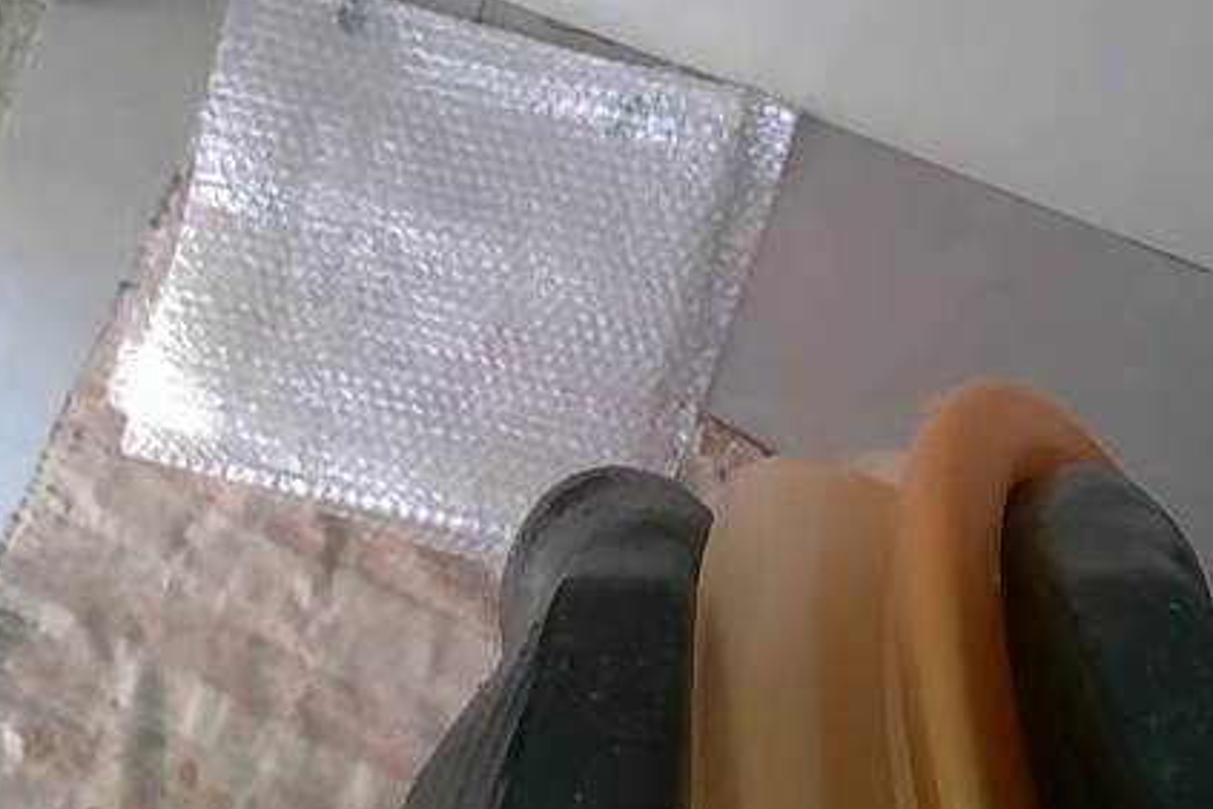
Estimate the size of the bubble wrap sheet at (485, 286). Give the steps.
True size ≈ 31.0 cm
Endpoints: (188, 196), (715, 357)
Apparent size = √((715 − 188)² + (357 − 196)²) = 551 px
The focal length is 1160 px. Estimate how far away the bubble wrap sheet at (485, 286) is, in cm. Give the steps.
Depth = focal length × true size ÷ apparent size = 1160 × 31.0 ÷ 551 = 65.3 cm
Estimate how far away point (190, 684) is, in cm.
66.5
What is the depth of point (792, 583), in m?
0.085
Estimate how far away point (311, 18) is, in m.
0.640
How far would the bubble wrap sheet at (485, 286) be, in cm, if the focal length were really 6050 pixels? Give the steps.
Depth = focal length × true size ÷ apparent size = 6050 × 31.0 ÷ 551 = 340.4 cm
